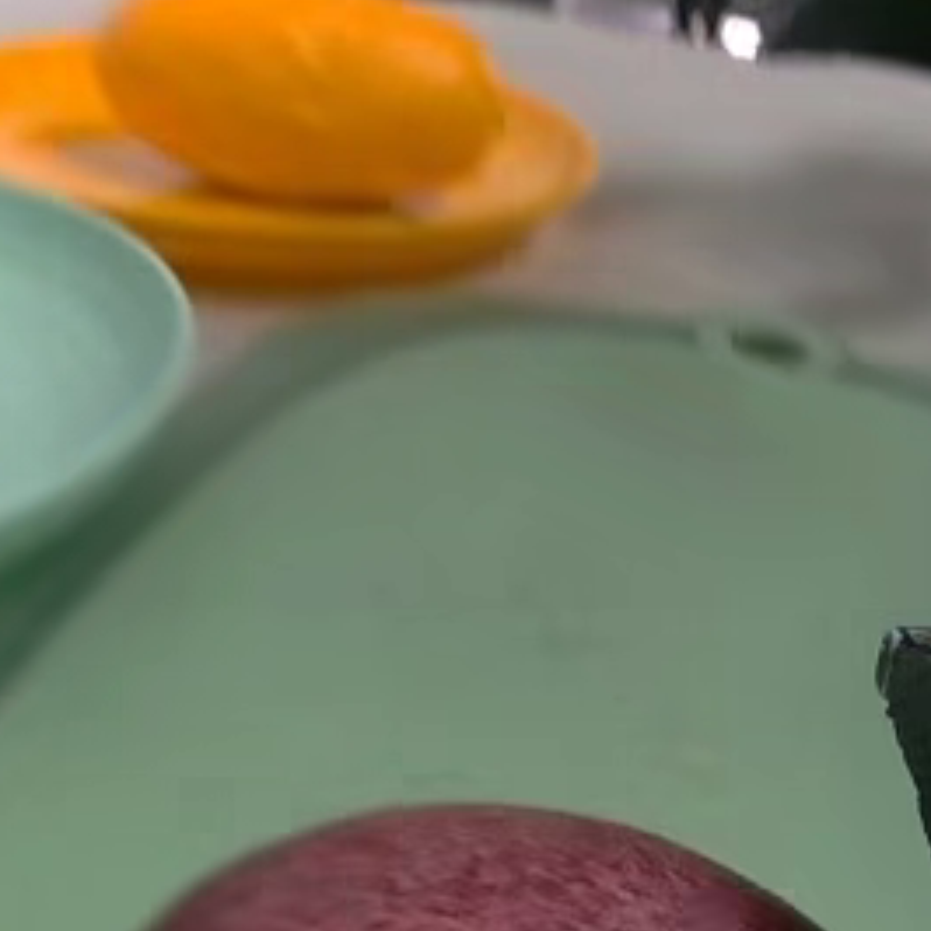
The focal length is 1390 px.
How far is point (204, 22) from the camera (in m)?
0.349
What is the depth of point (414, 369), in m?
0.285
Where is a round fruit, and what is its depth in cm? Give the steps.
Pixel: (285, 82)
Edge pixels: (106, 89), (498, 89)
Size in the image = 498 - 106 = 392 px
Real size ~ 10.1 cm
Distance from the camera = focal length * real size / size in the image = 1390 * 10.1 / 392 = 35.8 cm
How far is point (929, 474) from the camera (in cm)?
26.2
